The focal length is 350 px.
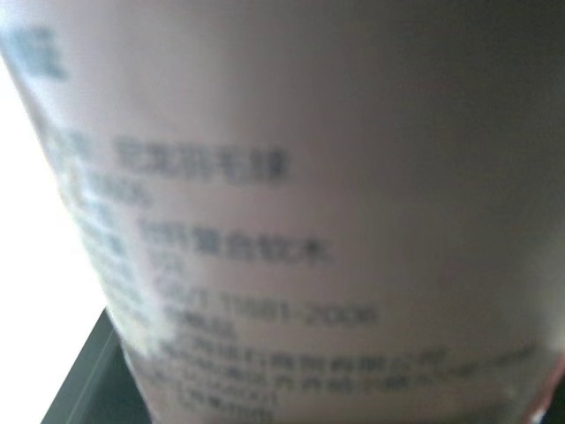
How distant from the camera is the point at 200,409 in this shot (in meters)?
0.073

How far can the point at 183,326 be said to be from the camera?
2.50 inches

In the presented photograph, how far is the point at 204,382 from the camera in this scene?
68mm

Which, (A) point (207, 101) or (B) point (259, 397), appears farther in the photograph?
(B) point (259, 397)

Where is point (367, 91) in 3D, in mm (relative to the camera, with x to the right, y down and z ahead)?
(10, -14, 41)

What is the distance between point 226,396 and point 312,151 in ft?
0.171

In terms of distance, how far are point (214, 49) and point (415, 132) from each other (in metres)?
0.027

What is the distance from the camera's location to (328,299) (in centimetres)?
5.5

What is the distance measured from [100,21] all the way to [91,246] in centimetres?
3.9

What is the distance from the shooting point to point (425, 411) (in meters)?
0.062

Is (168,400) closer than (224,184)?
No

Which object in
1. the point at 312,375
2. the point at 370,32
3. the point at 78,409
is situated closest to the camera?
the point at 370,32

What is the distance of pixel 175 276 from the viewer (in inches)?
2.41

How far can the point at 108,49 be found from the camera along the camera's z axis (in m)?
0.045

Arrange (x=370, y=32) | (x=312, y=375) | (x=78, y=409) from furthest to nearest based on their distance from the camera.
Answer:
(x=78, y=409) → (x=312, y=375) → (x=370, y=32)

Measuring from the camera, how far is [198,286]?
0.061 m

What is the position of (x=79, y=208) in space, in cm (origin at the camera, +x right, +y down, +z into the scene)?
(-3.7, -0.1, 6.2)

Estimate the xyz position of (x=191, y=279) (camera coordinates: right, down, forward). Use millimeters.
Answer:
(-16, 12, 60)

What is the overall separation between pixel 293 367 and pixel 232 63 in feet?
0.161

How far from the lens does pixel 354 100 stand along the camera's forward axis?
0.135 feet

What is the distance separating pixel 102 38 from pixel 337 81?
0.101 ft

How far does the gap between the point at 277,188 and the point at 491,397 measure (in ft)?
0.189

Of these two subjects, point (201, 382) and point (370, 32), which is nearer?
point (370, 32)
